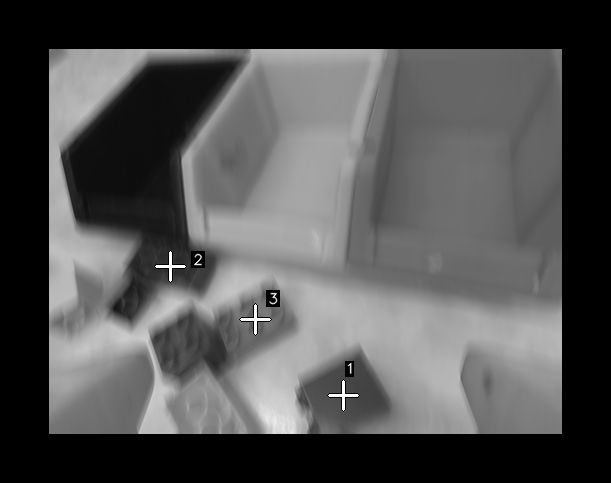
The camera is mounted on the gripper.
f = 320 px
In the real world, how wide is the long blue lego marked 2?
I'd put it at 0.036 m.
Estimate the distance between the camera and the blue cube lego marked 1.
It's roughly 0.162 m from the lens.
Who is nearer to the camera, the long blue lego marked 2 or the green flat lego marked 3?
The green flat lego is nearer the lens.
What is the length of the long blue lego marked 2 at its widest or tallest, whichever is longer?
Somewhere around 0.068 m.
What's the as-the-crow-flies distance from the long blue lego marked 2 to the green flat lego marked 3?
Around 0.087 m, point to point.
